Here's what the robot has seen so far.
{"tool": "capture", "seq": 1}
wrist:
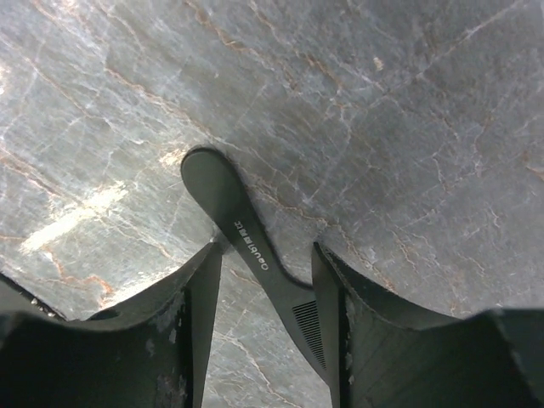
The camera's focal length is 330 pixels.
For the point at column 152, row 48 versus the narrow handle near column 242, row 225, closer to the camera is the point at column 152, row 48.
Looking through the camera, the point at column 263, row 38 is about 0.104 m away.
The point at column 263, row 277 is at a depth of 0.161 m.
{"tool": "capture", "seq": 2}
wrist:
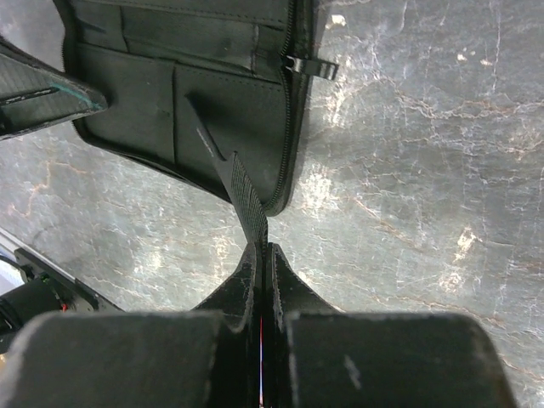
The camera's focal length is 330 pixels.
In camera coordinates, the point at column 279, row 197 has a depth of 0.228 m.
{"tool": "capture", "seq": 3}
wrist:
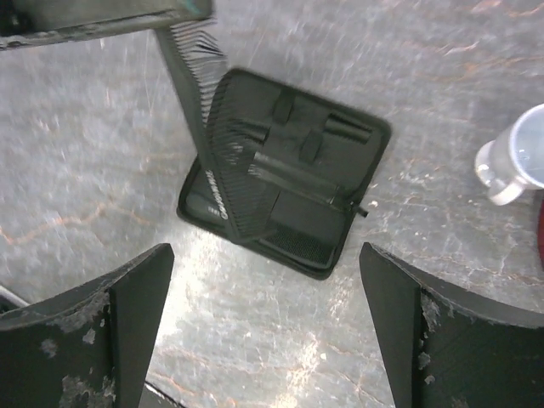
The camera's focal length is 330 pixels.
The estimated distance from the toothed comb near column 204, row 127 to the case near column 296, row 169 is 0.265 m.
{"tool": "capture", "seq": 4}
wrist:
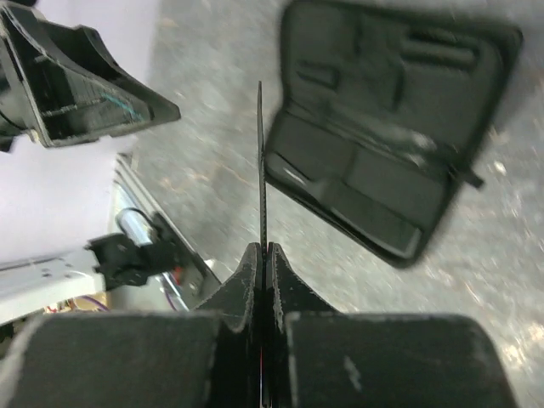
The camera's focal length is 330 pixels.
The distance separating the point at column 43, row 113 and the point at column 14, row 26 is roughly 0.062 m.
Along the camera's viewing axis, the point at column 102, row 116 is 0.261 m out.
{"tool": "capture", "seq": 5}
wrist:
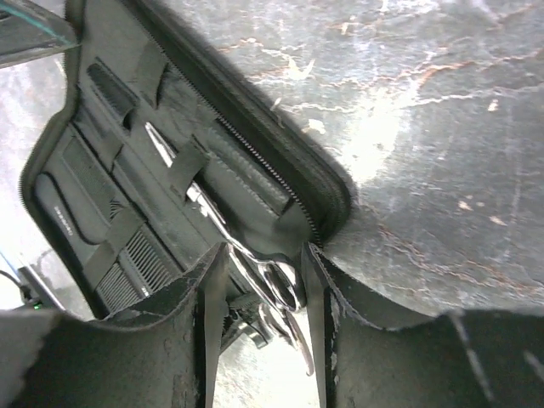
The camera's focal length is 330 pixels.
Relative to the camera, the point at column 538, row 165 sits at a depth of 0.098 m.
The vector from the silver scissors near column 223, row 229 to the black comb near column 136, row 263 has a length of 0.098 m.
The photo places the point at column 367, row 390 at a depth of 0.062 m.
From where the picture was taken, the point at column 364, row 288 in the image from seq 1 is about 0.093 m away.
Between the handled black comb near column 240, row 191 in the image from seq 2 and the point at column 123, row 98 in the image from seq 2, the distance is 0.175 m.
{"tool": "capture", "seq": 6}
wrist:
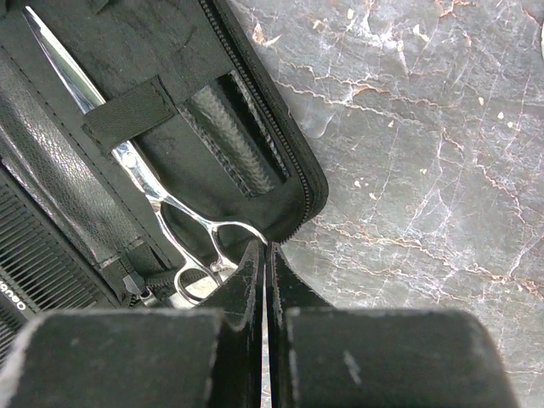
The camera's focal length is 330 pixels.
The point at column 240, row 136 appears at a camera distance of 0.148 m.
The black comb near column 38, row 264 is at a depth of 0.166 m.
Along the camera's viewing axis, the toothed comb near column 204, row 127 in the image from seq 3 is 0.170 m out.
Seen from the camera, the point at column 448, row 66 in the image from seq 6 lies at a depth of 0.155 m.
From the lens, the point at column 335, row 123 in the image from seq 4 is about 0.346 m away.
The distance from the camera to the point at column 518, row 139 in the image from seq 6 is 0.167 m.
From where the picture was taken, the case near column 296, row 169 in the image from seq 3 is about 0.427 m away.
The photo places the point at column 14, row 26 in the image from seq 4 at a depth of 0.237 m.
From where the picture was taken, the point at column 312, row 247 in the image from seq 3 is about 0.416 m away.
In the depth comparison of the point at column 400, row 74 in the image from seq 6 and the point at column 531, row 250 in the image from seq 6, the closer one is the point at column 400, row 74 in the image from seq 6.
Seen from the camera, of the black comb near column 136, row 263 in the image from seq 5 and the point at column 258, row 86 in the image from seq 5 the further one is the black comb near column 136, row 263 in the image from seq 5.
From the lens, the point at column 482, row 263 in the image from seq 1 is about 0.153 m away.
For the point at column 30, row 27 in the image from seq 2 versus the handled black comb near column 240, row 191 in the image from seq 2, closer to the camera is the handled black comb near column 240, row 191 in the image from seq 2.
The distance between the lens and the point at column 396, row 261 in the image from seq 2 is 0.208 m.
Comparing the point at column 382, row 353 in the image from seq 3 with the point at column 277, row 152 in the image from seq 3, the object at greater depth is the point at column 277, row 152 in the image from seq 3.
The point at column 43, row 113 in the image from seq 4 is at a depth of 0.248 m.
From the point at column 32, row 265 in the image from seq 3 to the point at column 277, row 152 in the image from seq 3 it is 0.384 m.
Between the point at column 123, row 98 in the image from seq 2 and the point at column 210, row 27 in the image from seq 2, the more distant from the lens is the point at column 123, row 98 in the image from seq 2.
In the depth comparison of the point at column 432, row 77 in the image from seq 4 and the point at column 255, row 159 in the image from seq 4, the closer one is the point at column 432, row 77 in the image from seq 4.
